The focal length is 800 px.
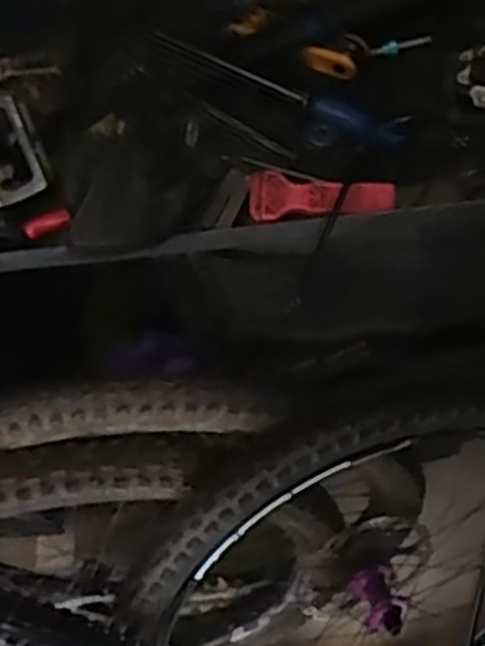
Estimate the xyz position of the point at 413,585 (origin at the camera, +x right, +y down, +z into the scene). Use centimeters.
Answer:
(23.9, 36.6, 108.8)

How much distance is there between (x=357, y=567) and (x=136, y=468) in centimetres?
36.9

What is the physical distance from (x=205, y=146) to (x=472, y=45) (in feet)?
0.819

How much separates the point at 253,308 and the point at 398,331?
6.64 inches

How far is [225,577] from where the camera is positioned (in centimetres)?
131.7

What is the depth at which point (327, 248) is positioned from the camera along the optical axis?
70.0 cm

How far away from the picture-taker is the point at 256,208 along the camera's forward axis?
0.660m

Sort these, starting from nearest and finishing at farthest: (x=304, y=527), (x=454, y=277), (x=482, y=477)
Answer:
(x=454, y=277)
(x=304, y=527)
(x=482, y=477)

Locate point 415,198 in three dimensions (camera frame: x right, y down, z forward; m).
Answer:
(0.146, -0.105, 0.656)

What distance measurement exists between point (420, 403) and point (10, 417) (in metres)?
0.419

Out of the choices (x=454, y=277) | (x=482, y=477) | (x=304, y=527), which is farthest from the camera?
(x=482, y=477)

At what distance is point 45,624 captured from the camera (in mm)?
795

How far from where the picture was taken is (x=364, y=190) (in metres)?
0.661

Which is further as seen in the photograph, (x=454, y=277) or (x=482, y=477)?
(x=482, y=477)

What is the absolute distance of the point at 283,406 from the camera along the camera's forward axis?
84.4 cm

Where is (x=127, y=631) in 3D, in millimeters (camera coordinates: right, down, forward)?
(-116, 324, 867)

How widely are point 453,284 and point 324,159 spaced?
21.7 cm

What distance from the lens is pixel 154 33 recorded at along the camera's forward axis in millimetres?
699

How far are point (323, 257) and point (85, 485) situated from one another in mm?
339

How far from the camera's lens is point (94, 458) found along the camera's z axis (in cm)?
85.1

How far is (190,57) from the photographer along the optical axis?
0.696 m

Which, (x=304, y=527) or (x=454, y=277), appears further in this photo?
(x=304, y=527)
